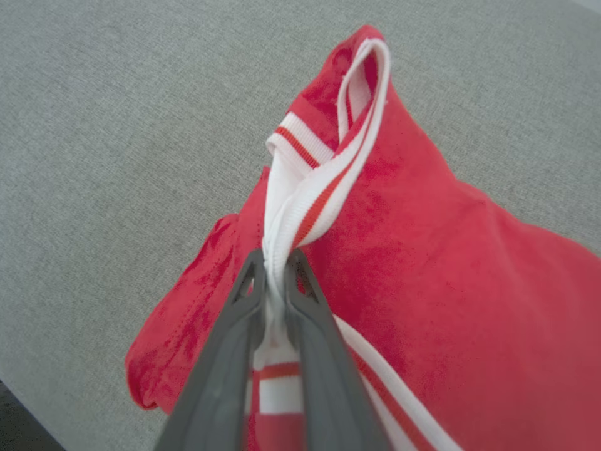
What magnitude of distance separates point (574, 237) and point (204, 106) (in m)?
0.222

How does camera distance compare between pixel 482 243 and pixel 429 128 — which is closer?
pixel 482 243

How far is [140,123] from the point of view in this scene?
189mm

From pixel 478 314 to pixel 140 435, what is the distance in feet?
0.584

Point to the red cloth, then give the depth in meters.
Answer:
[447,269], 0.151 meters

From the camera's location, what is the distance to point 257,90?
0.640ft

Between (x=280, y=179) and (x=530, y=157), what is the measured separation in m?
0.152

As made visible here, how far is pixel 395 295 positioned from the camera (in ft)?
0.476

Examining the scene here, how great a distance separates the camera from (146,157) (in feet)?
0.597

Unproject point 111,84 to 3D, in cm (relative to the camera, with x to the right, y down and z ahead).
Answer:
(-12.5, -9.3, 19.9)

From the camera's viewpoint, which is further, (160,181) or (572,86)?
(572,86)

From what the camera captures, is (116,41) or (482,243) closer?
(482,243)

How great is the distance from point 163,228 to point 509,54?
25.0 cm

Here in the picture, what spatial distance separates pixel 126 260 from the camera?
0.166 m

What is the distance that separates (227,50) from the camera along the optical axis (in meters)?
0.206

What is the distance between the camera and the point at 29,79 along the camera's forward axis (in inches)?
8.07

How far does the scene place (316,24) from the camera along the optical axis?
0.216 m

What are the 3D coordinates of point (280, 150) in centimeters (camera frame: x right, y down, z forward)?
(-0.8, -3.1, 12.9)
